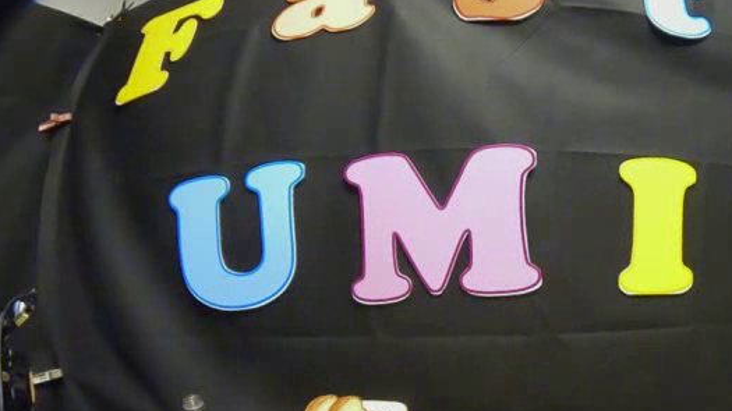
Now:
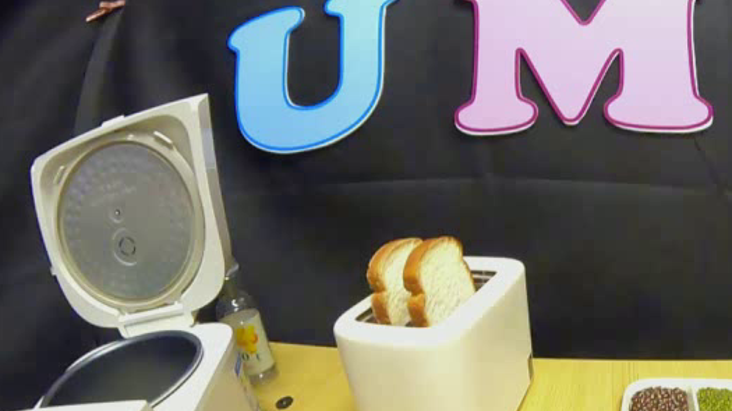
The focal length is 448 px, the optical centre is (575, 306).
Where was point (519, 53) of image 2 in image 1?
[394, 236]
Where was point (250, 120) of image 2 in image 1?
[195, 279]
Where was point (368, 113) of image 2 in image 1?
[287, 284]
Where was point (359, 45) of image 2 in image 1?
[274, 222]
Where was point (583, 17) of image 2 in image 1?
[440, 201]
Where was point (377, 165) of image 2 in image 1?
[297, 323]
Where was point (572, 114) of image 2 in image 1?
[436, 286]
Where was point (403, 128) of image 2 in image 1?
[314, 293]
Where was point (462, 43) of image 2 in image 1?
[352, 224]
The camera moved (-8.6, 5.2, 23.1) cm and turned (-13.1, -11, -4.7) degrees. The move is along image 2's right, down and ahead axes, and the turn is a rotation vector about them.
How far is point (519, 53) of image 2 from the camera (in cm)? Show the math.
Same point in image 1: (394, 236)
Lens distortion: too large to triangulate
Depth by eye ≈ 51.3 cm
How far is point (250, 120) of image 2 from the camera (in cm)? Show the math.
Same point in image 1: (195, 279)
Lens distortion: too large to triangulate
Depth by eye ≈ 50.2 cm
